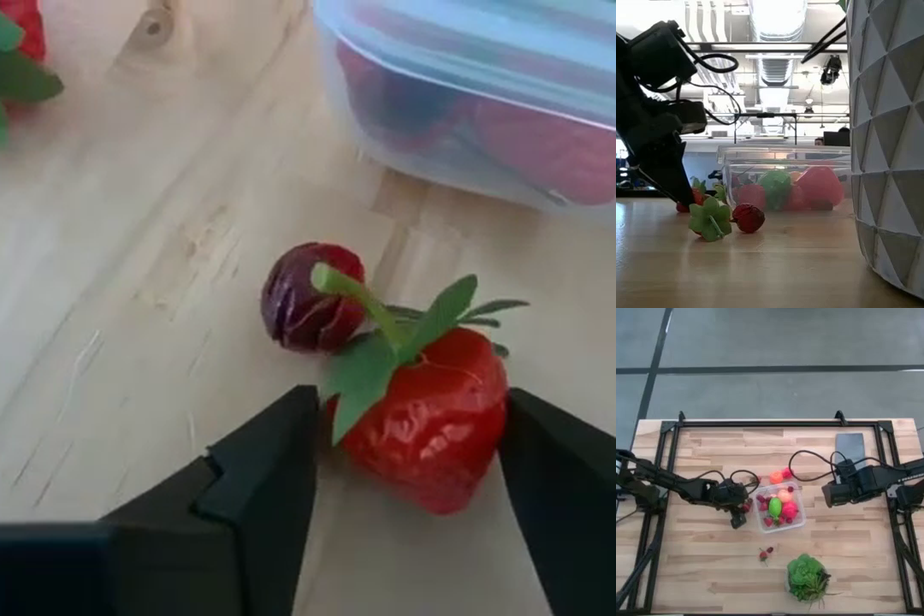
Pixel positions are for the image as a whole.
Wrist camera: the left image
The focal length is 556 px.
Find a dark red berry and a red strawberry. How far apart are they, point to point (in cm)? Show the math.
Dark red berry: pixel (300, 300), depth ~ 10.1 cm
Red strawberry: pixel (427, 420), depth ~ 9.5 cm
Gap across the image ~ 3.0 cm
Depth gap = 10.1 - 9.5 = 0.6 cm
Straight-line distance = sqrt(gap across the image**2 + depth gap**2) = sqrt(3.0**2 + 0.6**2) = 3.1 cm
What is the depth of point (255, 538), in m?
0.064
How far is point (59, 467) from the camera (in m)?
0.103
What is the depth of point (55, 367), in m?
0.107
